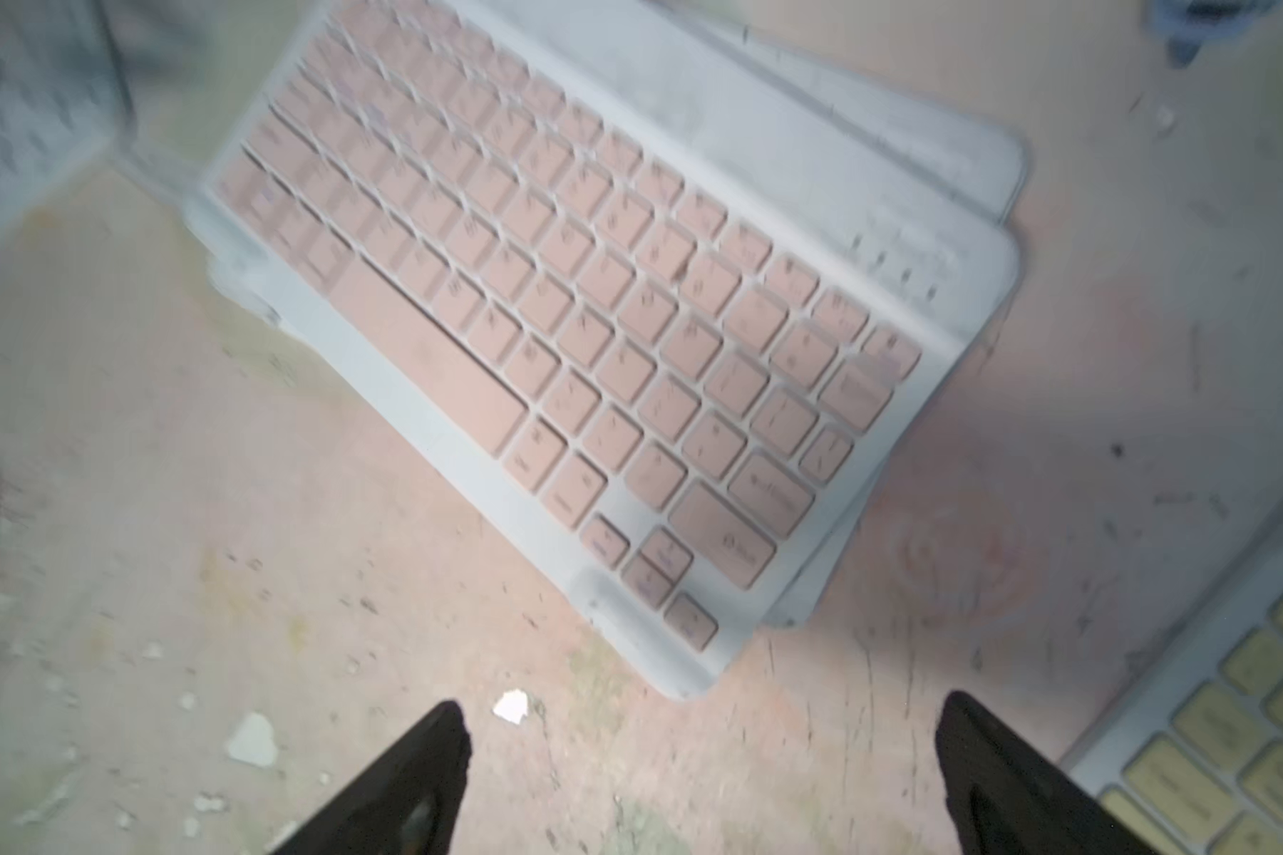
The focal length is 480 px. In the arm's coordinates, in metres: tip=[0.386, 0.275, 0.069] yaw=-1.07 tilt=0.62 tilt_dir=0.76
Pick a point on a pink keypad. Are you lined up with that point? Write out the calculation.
Pink keypad: at (592, 295)
Where the gripper would land, going straight down: (723, 646)
Error right in the image: about -0.042 m
Error up in the image: about 0.103 m
Image right, in the arm's axes = (cos(yaw), sin(yaw)) = (cos(-1.07), sin(-1.07)) = (0.480, -0.877)
Image up, in the arm's axes = (-sin(yaw), cos(yaw)) = (0.877, 0.480)
Move = error right * image right + error up * image up = -0.042 * (0.480, -0.877) + 0.103 * (0.877, 0.480) = (0.070, 0.086) m
Target = tip + move = (0.386, 0.275) + (0.070, 0.086) = (0.456, 0.361) m
Length of the move = sqrt(0.070^2 + 0.086^2) = 0.111 m
Lined up (within 0.02 m)? 0.111 >= 0.02, so no
